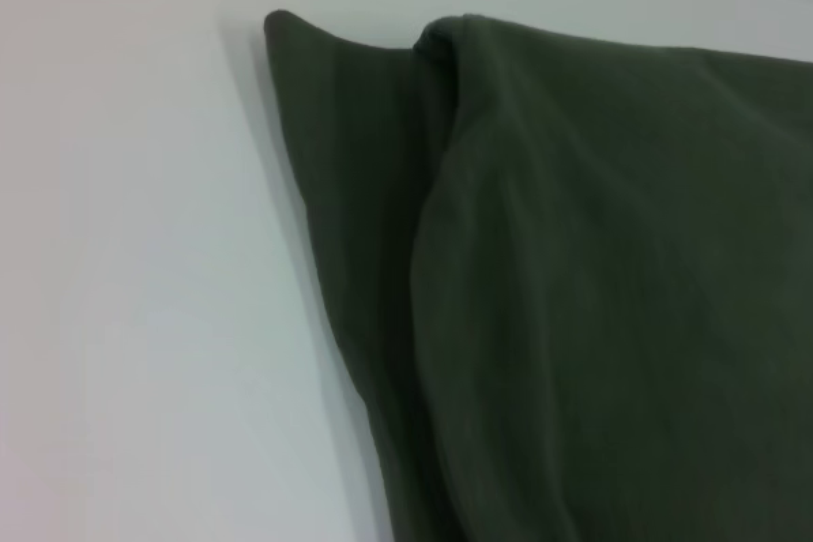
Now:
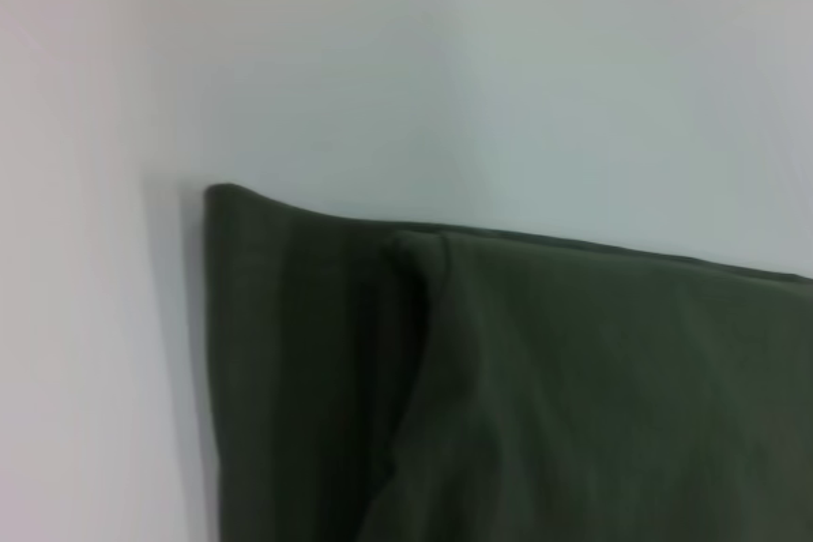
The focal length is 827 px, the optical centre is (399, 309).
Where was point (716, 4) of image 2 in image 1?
out of view
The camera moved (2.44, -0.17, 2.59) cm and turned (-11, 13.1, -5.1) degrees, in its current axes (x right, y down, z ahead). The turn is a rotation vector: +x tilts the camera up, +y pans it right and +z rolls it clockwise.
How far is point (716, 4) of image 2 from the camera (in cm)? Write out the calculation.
In image 1: out of view, so can't triangulate
Depth ≈ 40.1 cm
